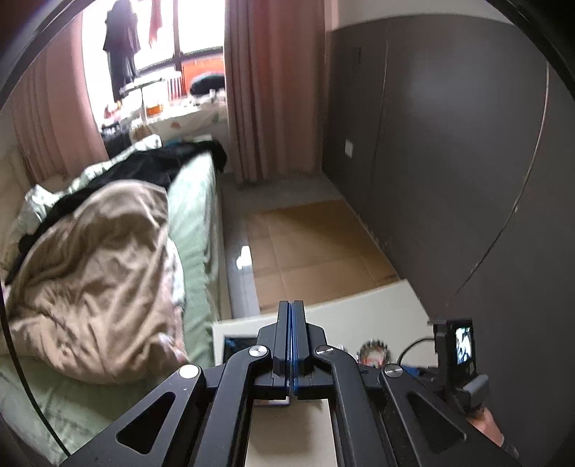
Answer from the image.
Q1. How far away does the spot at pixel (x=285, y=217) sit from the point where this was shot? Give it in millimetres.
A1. about 1337 mm

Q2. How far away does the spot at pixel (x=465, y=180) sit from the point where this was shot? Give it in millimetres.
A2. about 519 mm

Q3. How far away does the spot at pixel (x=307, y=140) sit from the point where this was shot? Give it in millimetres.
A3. about 1450 mm

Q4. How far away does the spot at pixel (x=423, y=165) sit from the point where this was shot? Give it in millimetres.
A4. about 697 mm

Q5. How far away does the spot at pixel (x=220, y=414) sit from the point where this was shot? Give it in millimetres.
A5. about 47 mm

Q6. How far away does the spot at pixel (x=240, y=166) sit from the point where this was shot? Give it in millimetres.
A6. about 1468 mm

